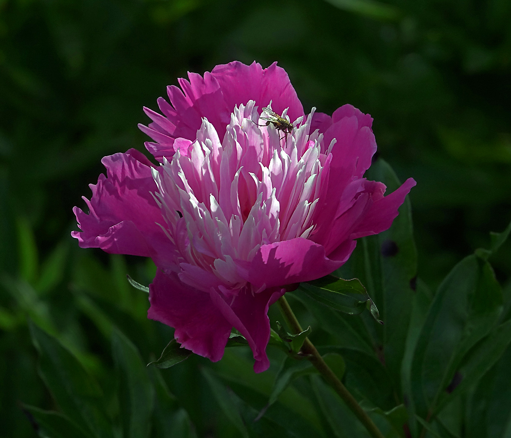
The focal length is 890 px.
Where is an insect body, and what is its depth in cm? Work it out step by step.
Position in the image: (277, 122)
Edge pixels: (263, 109), (290, 132)
Span in pixels = sqrt((290 - 263)^2 + (132 - 109)^2) = 35 px
True span ≈ 1.4 cm
Depth = focal length * true span / span in pixels = 890 * 1.4 / 35 = 35.6 cm
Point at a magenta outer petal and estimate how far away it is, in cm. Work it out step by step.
Position in the image: (216, 102)
Edge pixels: (140, 128), (288, 78)
Span in pixels = sqrt((288 - 140)^2 + (128 - 78)^2) = 156 px
True span ≈ 6.1 cm
Depth = focal length * true span / span in pixels = 890 * 6.1 / 156 = 34.8 cm
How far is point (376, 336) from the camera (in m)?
0.412
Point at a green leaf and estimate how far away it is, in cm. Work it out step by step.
Position in the image: (389, 277)
Edge pixels: (383, 160), (397, 391)
Span in pixels = sqrt((397 - 383)^2 + (391 - 160)^2) = 231 px
True span ≈ 10.7 cm
Depth = focal length * true span / span in pixels = 890 * 10.7 / 231 = 41.2 cm
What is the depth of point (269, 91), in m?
0.344
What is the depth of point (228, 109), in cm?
34.4
